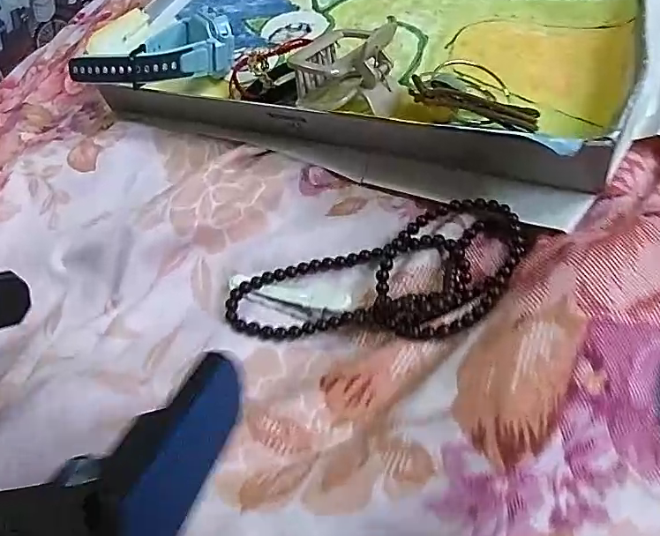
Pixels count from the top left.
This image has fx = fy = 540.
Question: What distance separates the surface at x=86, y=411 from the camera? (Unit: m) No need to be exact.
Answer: 0.19 m

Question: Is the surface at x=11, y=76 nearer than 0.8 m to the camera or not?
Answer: yes

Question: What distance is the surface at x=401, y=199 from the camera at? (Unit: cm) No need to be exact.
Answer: 27 cm

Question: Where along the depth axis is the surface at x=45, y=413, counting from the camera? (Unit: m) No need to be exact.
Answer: 0.19 m

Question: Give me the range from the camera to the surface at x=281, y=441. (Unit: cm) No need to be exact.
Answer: 18 cm

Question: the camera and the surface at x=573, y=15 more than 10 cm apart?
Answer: yes

